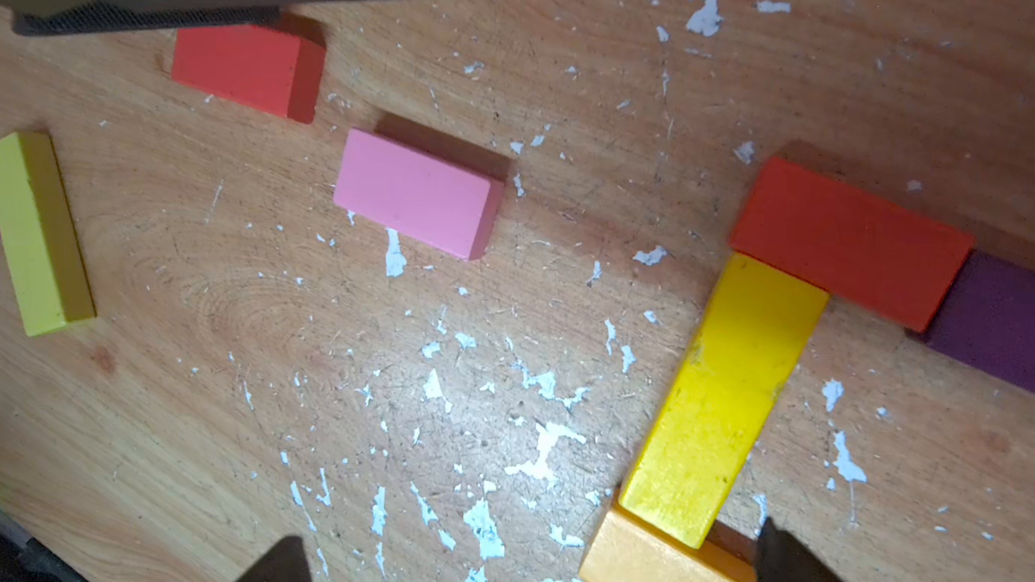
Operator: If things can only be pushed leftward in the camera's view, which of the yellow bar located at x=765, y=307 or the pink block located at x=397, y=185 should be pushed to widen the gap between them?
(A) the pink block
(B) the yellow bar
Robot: A
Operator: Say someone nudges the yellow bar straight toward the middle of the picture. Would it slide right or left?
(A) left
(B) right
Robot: A
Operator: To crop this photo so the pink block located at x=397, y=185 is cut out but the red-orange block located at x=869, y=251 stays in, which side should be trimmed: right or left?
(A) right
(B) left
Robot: B
